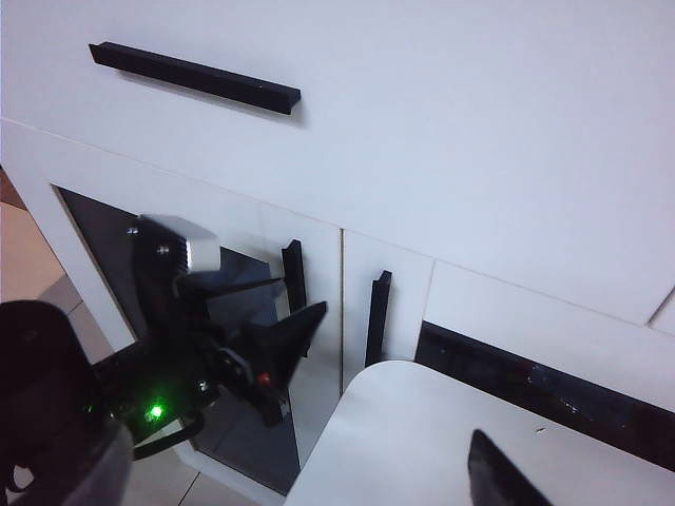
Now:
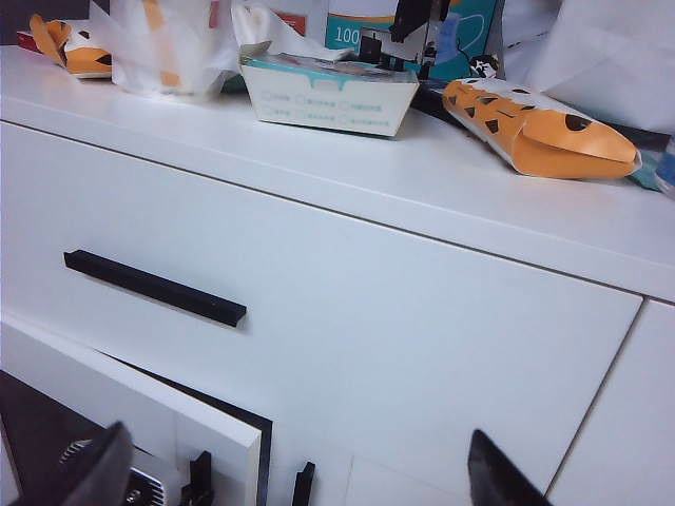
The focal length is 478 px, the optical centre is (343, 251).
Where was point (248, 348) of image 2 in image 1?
[307, 144]
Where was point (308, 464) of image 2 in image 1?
[384, 272]
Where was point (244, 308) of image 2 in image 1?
[296, 91]
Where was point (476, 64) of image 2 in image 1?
out of view
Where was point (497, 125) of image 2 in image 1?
out of view
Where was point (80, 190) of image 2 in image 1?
out of view
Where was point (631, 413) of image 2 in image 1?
out of view
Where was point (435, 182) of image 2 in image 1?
out of view
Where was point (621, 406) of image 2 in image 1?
out of view
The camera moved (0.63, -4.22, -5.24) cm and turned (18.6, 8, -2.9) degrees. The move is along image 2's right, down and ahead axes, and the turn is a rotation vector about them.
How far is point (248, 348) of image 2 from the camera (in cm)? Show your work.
Match in image 1: (307, 144)
Lens distortion: small
Without the rotation = (307, 144) rotated by (-18.6, -8, 2.9) degrees = (241, 297)
Shift in y = 297 - 348 = -51 px
Pixels from centre = 297 - 251 = 46 px
Depth = (focal length * move down - pixels from centre * move ahead) / shift = (478 * (-4.22) - 46 * (-5.24)) / (-51) = (-2017.16 - (-241.04)) / (-51) = -1776.12 / (-51) = 34.8 cm
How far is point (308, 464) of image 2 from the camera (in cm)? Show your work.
Match in image 1: (384, 272)
Lens distortion: small
Without the rotation = (384, 272) rotated by (-18.6, -8, 2.9) degrees = (312, 436)
Shift in y = 436 - 464 = -28 px
Pixels from centre = 436 - 251 = 185 px
Depth = (focal length * move down - pixels from centre * move ahead) / shift = (478 * (-4.22) - 185 * (-5.24)) / (-28) = (-2017.16 - (-969.4)) / (-28) = -1047.76 / (-28) = 37.4 cm
